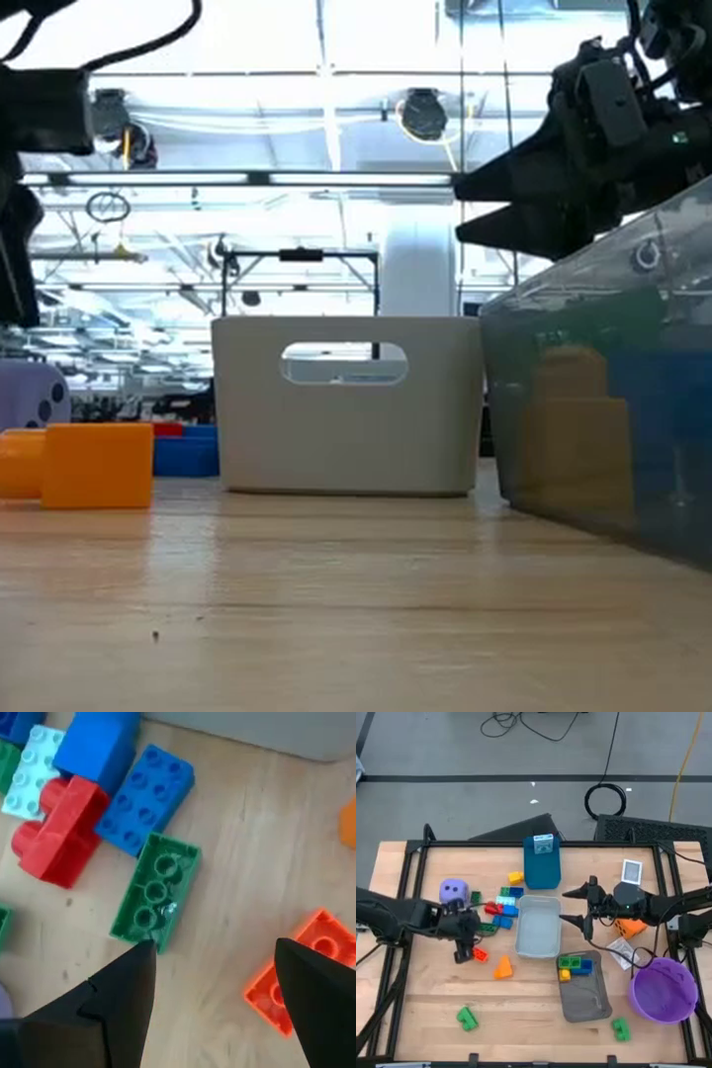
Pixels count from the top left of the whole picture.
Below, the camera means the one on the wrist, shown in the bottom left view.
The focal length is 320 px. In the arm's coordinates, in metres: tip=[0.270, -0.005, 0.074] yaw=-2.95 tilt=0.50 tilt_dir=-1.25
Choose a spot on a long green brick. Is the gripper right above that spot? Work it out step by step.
Long green brick: pixel (157, 890)
Where the gripper would land: (211, 945)
Offset right in the image ≈ -0.030 m
Offset up in the image ≈ 0.031 m
Image right, in the arm's axes = (cos(yaw), sin(yaw)) = (cos(-2.95), sin(-2.95)) = (-0.982, -0.190)
Image up, in the arm's axes = (-sin(yaw), cos(yaw)) = (0.190, -0.982)
Move = offset right × image right + offset up × image up = -0.030 × (-0.982, -0.190) + 0.031 × (0.190, -0.982) = (0.035, -0.025) m
New position = tip + move = (0.270, -0.005) + (0.035, -0.025) = (0.305, -0.030) m
Distance to move = √(0.035² + (-0.025)²) = 0.043 m
Lined up (within 0.02 m)? 0.043 ≥ 0.02, so no
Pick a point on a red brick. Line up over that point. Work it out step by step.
Red brick: pixel (62, 829)
Where the gripper would land: (211, 945)
Offset right in the image ≈ -0.081 m
Offset up in the image ≈ 0.065 m
Image right, in the arm's axes = (cos(yaw), sin(yaw)) = (cos(-2.95), sin(-2.95)) = (-0.982, -0.190)
Image up, in the arm's axes = (-sin(yaw), cos(yaw)) = (0.190, -0.982)
Move = offset right × image right + offset up × image up = -0.081 × (-0.982, -0.190) + 0.065 × (0.190, -0.982) = (0.092, -0.048) m
New position = tip + move = (0.270, -0.005) + (0.092, -0.048) = (0.362, -0.053) m
Distance to move = √(0.092² + (-0.048)²) = 0.104 m
Lined up before moving (within 0.02 m)? 0.104 ≥ 0.02, so no
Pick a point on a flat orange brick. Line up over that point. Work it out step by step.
Flat orange brick: pixel (341, 942)
Where the gripper would land: (211, 945)
Offset right in the image ≈ 0.066 m
Offset up in the image ≈ 0.001 m
Image right, in the arm's axes = (cos(yaw), sin(yaw)) = (cos(-2.95), sin(-2.95)) = (-0.982, -0.190)
Image up, in the arm's axes = (-sin(yaw), cos(yaw)) = (0.190, -0.982)
Move = offset right × image right + offset up × image up = 0.066 × (-0.982, -0.190) + 0.001 × (0.190, -0.982) = (-0.065, -0.014) m
New position = tip + move = (0.270, -0.005) + (-0.065, -0.014) = (0.205, -0.019) m
Distance to move = √((-0.065)² + (-0.014)²) = 0.066 m
Lined up before moving (within 0.02 m)? 0.066 ≥ 0.02, so no
